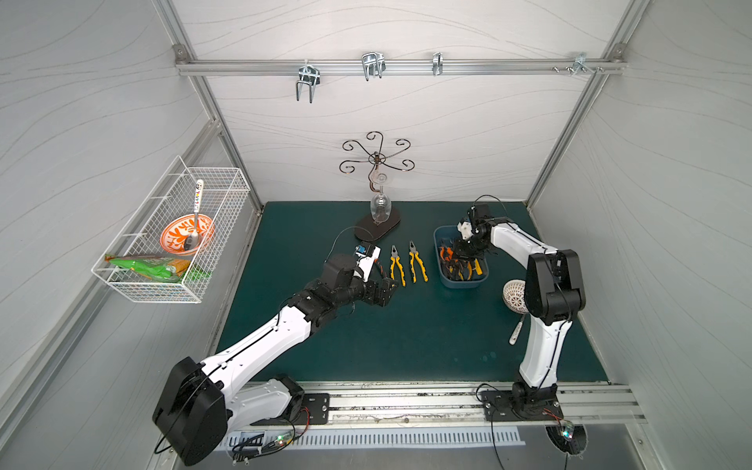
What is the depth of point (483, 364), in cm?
83.6
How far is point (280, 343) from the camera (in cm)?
49.7
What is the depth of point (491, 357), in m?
0.841
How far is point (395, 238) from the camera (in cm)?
115.2
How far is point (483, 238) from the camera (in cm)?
79.0
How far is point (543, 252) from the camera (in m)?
0.587
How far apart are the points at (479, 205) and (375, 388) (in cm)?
60.1
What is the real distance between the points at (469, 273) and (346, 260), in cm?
53.9
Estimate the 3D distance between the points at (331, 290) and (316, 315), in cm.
6.1
